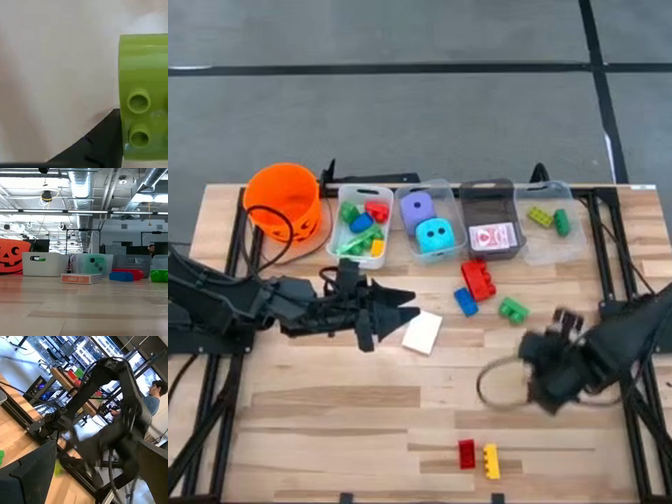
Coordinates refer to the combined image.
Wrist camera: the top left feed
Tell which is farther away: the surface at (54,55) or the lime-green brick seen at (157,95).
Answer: surface at (54,55)
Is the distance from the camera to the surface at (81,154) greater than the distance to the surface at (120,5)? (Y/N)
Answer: N.
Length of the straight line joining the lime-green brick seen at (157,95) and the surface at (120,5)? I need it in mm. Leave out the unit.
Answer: 179
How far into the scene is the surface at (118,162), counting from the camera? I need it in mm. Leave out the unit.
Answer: 82
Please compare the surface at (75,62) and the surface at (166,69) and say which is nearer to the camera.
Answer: surface at (166,69)
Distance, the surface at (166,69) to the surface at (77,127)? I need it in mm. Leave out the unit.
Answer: 171
